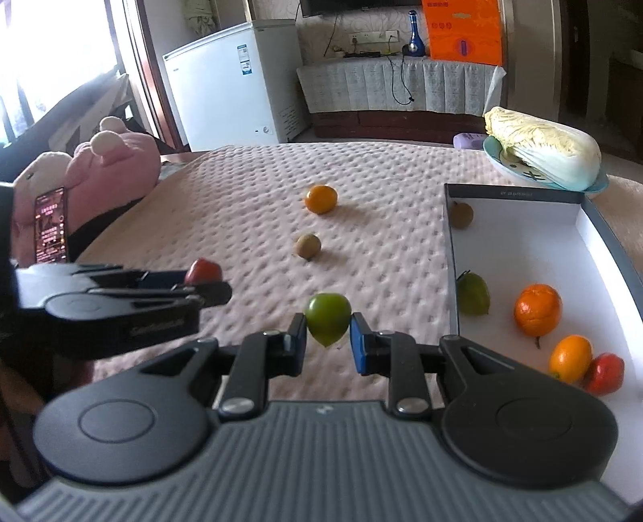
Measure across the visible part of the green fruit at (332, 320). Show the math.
Actual size ≈ 2.5 cm
Edges: (310, 298), (345, 332)
Size in the image = √((345 − 310)² + (332 − 298)²) = 49 px
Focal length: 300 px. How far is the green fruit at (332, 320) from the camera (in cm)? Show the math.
Distance = focal length × actual size / size in the image = 300 × 2.5 / 49 = 15.3 cm
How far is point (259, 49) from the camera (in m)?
1.403
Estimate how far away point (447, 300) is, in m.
0.225
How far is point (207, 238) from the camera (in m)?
0.347
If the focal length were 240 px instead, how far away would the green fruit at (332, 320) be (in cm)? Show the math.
Distance = focal length × actual size / size in the image = 240 × 2.5 / 49 = 12.2 cm
